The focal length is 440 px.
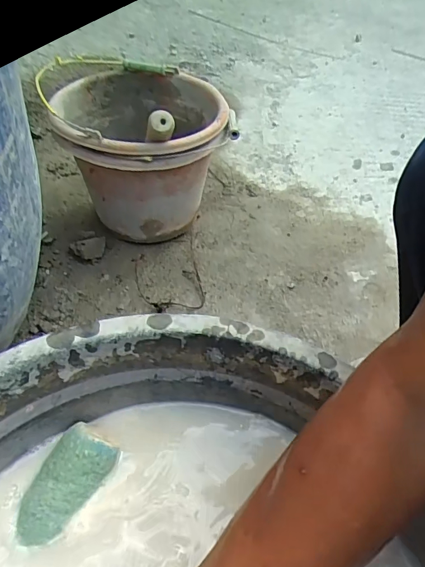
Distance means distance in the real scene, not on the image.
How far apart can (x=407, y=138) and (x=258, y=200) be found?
0.443 meters

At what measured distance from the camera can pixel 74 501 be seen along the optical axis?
404 millimetres

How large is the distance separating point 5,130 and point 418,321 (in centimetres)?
39.1

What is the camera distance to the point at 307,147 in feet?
3.524

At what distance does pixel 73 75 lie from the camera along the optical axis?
126.3cm

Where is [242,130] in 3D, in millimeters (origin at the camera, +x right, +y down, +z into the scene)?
(78, -402, 1146)

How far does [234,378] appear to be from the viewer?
1.465 feet

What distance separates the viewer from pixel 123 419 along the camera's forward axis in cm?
46.0

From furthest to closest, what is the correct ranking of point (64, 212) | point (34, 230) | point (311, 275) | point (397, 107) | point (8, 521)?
point (397, 107) → point (64, 212) → point (311, 275) → point (34, 230) → point (8, 521)

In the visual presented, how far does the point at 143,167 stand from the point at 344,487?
0.525 metres

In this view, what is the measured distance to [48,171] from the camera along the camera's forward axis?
3.255 feet

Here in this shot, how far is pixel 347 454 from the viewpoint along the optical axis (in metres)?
0.268

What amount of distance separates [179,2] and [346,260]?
2.058 meters

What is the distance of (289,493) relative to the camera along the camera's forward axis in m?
0.281

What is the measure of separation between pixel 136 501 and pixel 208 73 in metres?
1.457

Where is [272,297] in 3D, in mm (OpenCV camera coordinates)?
(104, 24, 757)

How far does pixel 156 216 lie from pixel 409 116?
79.3 cm

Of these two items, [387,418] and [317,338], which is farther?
[317,338]

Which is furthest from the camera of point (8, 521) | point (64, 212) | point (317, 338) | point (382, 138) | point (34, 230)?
point (382, 138)

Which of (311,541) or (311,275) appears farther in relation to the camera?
(311,275)

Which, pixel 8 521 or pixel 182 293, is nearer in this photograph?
pixel 8 521

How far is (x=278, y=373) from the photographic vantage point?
0.423 meters

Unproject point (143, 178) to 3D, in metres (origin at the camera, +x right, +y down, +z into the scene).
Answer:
(-0.108, -0.163, 0.682)
